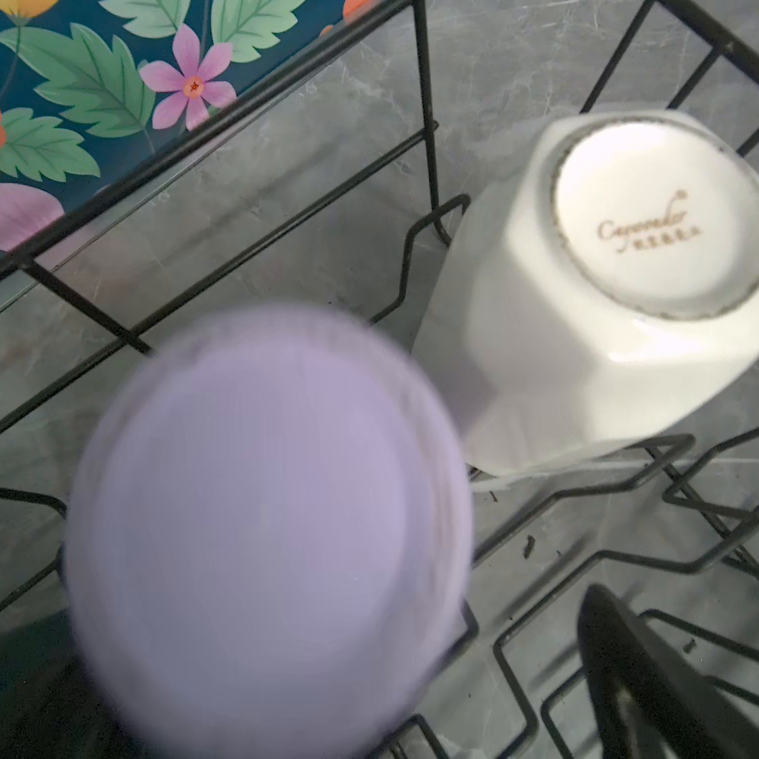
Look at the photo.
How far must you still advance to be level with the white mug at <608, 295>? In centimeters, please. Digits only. 2.5
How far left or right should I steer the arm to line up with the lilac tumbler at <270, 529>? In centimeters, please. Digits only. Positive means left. +1.3
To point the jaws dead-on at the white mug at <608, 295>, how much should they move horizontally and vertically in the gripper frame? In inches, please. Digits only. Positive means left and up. [-1.9, +2.2]
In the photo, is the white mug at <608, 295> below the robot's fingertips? no
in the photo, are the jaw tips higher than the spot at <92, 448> no
